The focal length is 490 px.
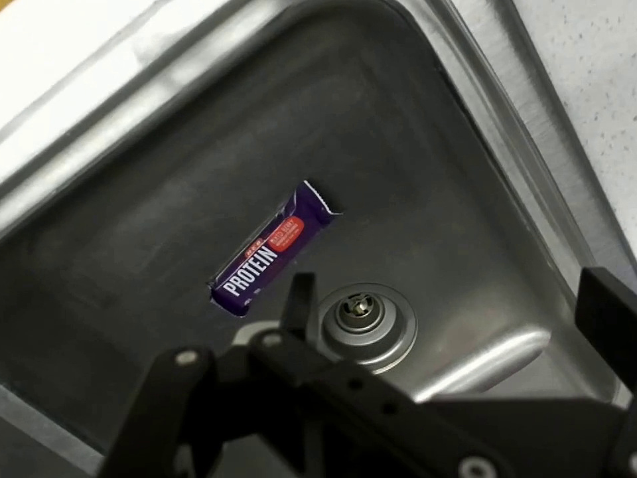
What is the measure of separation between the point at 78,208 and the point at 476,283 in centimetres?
37.2

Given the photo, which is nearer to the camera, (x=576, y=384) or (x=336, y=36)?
(x=336, y=36)

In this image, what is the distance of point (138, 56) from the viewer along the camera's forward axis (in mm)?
252

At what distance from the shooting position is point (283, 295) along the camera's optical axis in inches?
18.92

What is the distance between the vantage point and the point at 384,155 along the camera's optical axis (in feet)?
1.390

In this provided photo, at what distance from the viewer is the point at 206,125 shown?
387 mm

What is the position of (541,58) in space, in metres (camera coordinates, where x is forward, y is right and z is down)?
(0.281, 0.133, -0.108)

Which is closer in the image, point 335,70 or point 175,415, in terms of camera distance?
point 175,415

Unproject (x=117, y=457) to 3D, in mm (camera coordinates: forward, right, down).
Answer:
(85, -34, 37)

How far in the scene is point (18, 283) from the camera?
0.376 meters

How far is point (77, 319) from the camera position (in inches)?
16.46

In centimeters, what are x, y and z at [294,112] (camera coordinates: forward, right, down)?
(39.6, -1.8, -10.2)

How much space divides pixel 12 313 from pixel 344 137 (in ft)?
0.918

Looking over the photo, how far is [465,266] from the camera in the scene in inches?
19.11

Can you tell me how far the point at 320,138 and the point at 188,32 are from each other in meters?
0.176

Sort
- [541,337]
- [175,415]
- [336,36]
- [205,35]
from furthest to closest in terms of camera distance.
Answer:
[541,337], [336,36], [205,35], [175,415]

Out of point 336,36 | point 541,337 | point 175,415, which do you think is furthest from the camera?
point 541,337

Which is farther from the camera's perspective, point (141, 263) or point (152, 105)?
point (141, 263)

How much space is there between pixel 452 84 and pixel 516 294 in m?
0.283

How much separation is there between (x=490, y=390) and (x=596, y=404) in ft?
1.614

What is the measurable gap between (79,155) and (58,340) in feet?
0.598

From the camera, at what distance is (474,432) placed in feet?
0.287

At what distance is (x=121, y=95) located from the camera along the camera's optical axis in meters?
0.261
